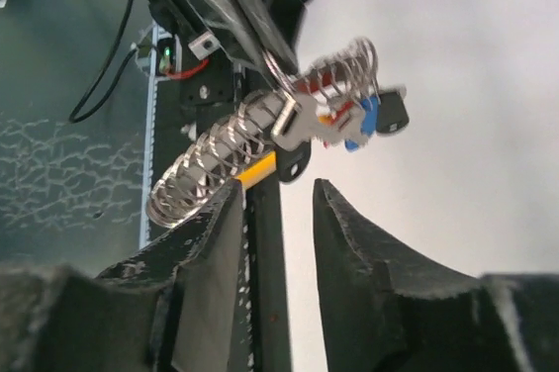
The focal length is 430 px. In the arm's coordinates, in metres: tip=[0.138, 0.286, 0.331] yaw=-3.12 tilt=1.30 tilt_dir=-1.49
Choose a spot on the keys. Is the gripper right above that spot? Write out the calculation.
Keys: pixel (373, 111)
Going straight down, the gripper lands at: (342, 273)
Error right in the picture ≈ 0.037 m
Error up in the picture ≈ 0.054 m
Picture right, in the arm's axes = (cos(yaw), sin(yaw)) = (cos(-3.12), sin(-3.12)) = (-1.000, -0.022)
Picture up, in the arm's axes = (-sin(yaw), cos(yaw)) = (0.022, -1.000)
Move = error right × picture right + error up × picture up = 0.037 × (-1.000, -0.022) + 0.054 × (0.022, -1.000) = (-0.036, -0.055) m
Goal = tip + move = (0.138, 0.286) + (-0.036, -0.055) = (0.102, 0.231) m
Distance to move = √((-0.036)² + (-0.055)²) = 0.066 m
Lined up (within 0.02 m)? 0.066 ≥ 0.02, so no
